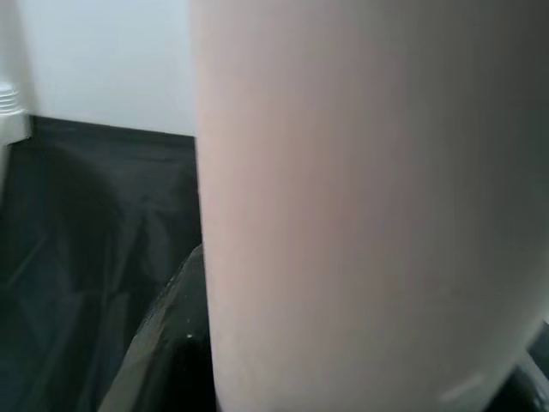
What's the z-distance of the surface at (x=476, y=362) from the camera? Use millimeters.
About 62 millimeters from the camera.

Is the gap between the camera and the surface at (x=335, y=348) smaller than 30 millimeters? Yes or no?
no

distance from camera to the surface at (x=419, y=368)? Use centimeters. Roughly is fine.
Approximately 6 centimeters.

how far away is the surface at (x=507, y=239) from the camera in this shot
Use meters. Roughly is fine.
Close to 0.05 meters.

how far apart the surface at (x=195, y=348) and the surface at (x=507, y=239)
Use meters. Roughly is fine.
They're about 0.06 meters apart.

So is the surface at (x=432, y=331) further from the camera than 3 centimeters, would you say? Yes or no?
yes

